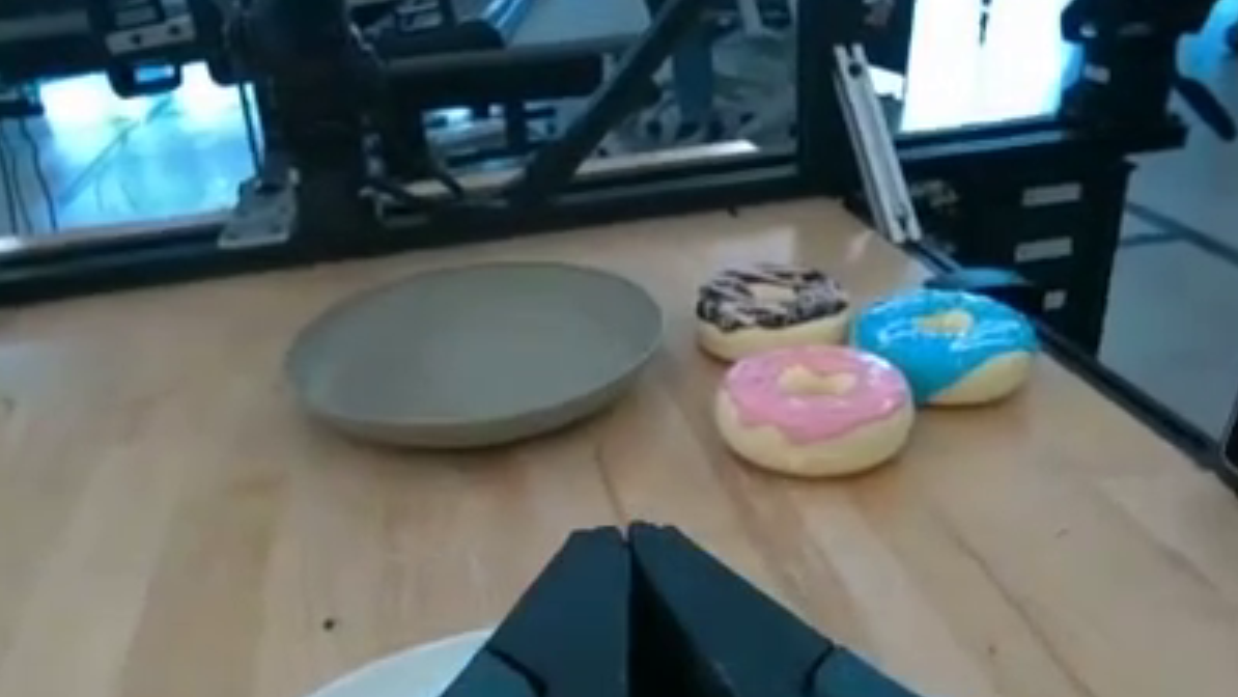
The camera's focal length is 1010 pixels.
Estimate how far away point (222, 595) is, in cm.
39.4
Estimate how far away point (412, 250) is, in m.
0.740
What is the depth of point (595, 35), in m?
1.167
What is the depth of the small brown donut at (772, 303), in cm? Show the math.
Real span ~ 7.5 cm
Edge pixels: (698, 312), (847, 312)
Span in the image = 847 - 698 = 149 px
Distance from the camera = focal length * real span / span in the image = 1010 * 7.5 / 149 = 50.8 cm
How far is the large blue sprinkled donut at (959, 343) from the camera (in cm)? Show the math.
Real span ~ 8.2 cm
Edge pixels: (860, 348), (1037, 348)
Span in the image = 1037 - 860 = 177 px
Distance from the camera = focal length * real span / span in the image = 1010 * 8.2 / 177 = 46.8 cm
